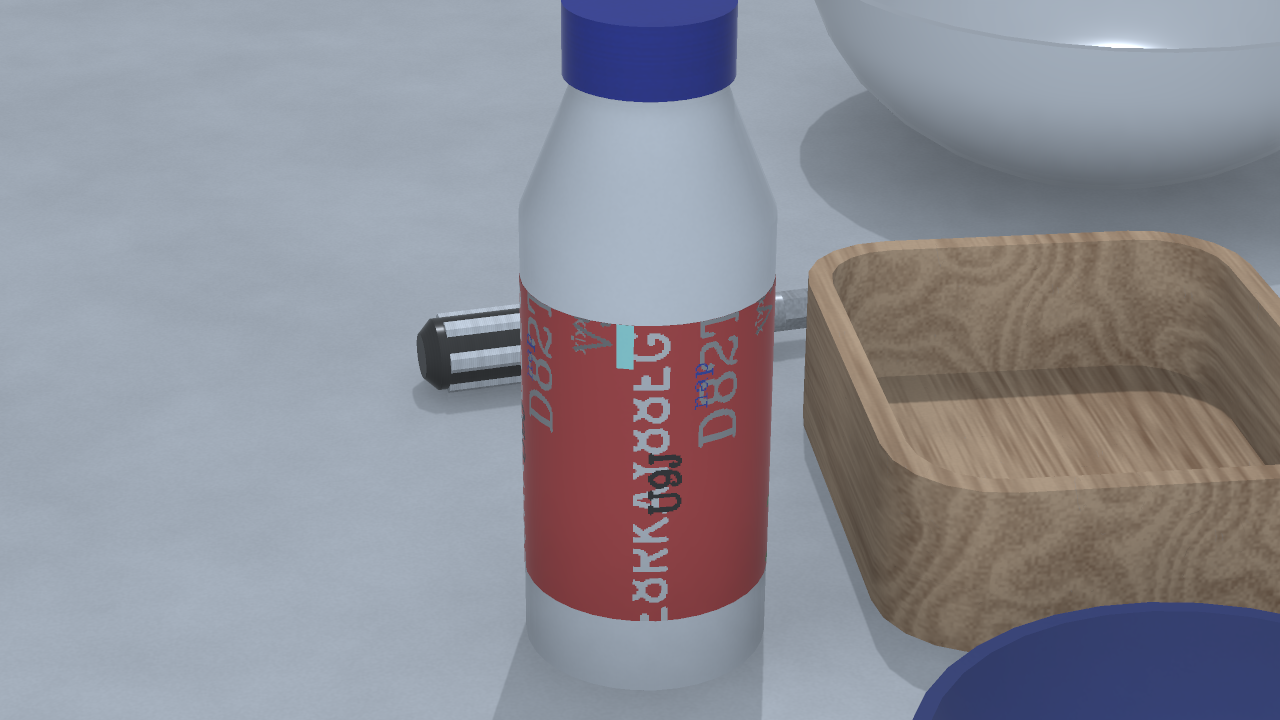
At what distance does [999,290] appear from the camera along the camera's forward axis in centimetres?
53.8

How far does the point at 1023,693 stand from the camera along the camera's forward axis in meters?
0.410

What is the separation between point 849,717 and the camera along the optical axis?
1.404 feet

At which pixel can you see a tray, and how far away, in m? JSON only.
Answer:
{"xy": [1047, 403], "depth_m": 0.533}

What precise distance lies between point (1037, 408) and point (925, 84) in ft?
0.408

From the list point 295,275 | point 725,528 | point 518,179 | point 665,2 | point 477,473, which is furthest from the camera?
point 518,179

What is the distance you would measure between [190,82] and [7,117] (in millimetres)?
58

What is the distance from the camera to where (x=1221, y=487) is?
436 millimetres

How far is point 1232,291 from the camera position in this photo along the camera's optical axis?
52.2 cm

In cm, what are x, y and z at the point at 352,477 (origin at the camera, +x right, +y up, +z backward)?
(-6.1, -2.5, -50.7)

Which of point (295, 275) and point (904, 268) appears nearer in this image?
point (904, 268)

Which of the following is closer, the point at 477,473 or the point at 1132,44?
the point at 477,473

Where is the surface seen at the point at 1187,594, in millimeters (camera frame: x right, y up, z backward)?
(103, -44, -446)

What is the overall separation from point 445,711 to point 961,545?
99 millimetres

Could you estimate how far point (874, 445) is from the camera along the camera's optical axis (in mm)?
453

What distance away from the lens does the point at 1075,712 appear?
41.3 cm

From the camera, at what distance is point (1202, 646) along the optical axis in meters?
0.420

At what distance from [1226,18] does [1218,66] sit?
5.33 inches
